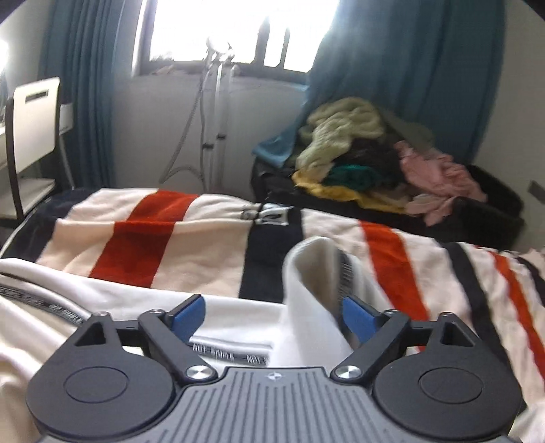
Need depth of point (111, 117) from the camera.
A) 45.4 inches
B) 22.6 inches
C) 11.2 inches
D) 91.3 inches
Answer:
A
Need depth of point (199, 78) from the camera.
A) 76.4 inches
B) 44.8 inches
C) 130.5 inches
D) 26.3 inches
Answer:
B
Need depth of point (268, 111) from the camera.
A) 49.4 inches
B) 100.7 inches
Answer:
A
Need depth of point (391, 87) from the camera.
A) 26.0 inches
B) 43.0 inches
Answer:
B
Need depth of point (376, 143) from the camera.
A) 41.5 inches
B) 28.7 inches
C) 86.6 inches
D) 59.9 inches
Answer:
A
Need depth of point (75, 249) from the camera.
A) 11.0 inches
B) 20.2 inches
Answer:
A
